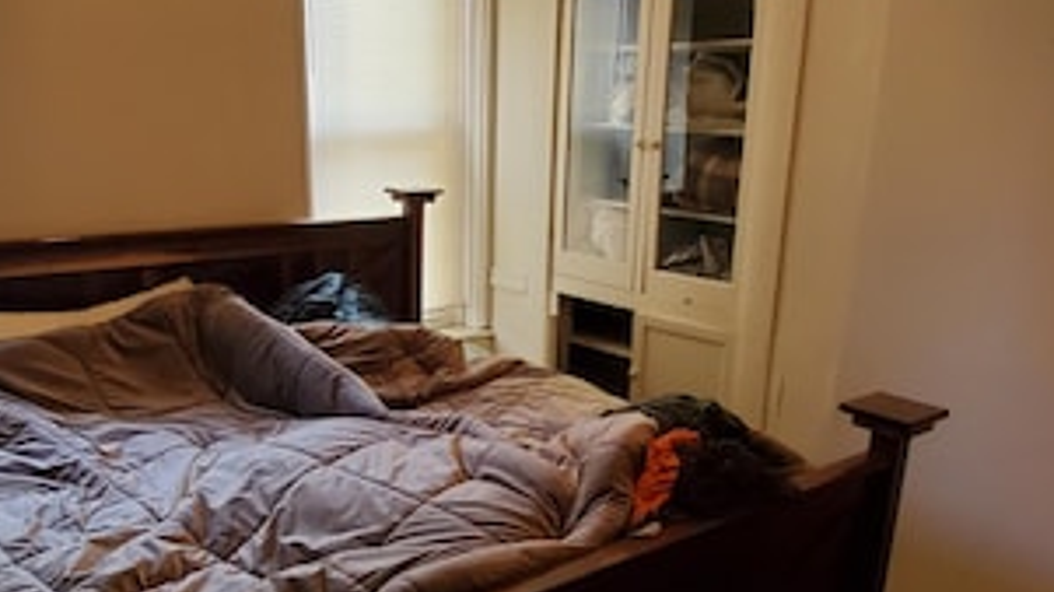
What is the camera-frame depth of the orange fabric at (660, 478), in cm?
157.8
